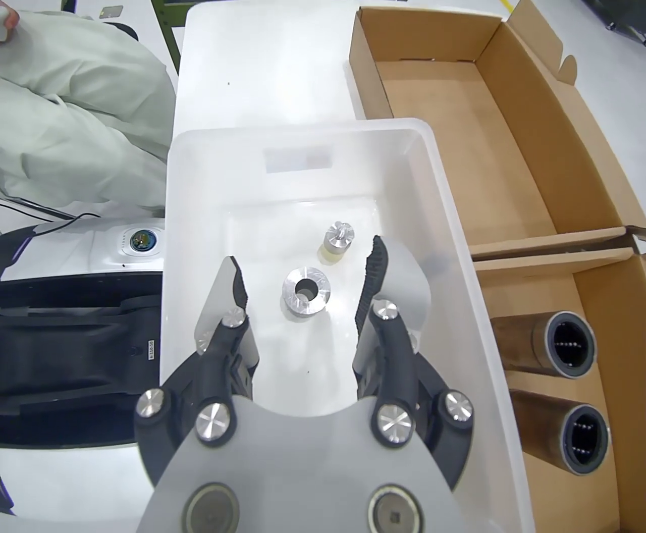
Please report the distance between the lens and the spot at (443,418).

Approximately 0.064 m.

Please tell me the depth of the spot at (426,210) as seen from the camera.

Maybe 0.180 m.

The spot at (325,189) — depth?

I'd estimate 0.254 m.

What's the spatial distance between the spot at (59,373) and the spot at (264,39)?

It comes to 0.713 m.

